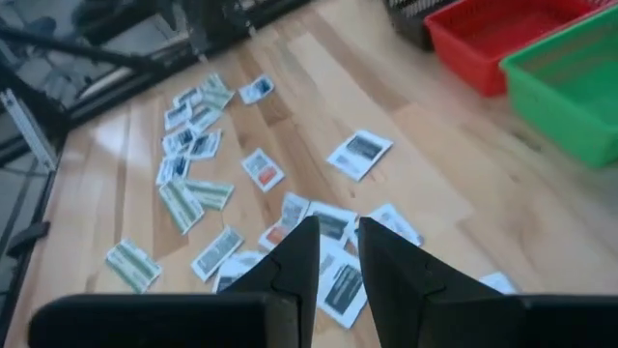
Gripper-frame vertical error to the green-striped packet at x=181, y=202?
Down: 0.109 meters.

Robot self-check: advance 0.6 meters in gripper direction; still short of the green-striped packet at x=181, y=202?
No.

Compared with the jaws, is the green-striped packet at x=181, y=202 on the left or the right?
Left.

